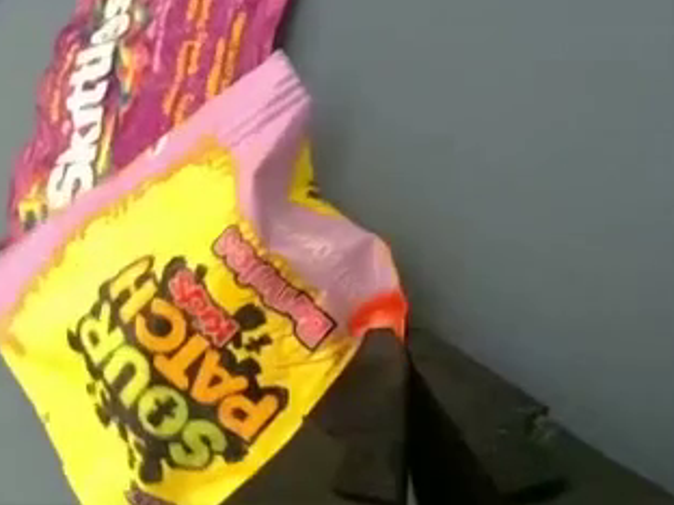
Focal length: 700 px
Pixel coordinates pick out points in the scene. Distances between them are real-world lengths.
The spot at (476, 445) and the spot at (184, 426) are 6.3 centimetres apart.
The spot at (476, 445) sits 6.8 centimetres from the camera.
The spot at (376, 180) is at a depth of 12.8 centimetres.
